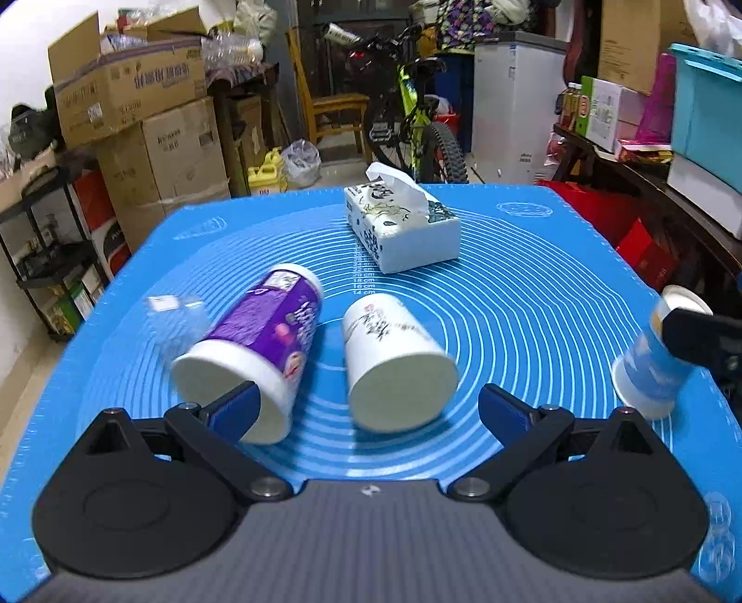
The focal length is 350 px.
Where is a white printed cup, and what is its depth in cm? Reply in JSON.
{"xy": [403, 380], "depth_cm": 19.0}
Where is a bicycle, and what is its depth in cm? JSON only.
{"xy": [406, 137], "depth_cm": 107.2}
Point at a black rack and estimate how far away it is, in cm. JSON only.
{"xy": [81, 260], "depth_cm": 81.7}
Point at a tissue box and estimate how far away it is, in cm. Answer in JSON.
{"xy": [403, 239], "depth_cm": 32.9}
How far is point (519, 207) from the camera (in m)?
0.471
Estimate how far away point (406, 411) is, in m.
0.205
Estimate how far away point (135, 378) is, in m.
0.254
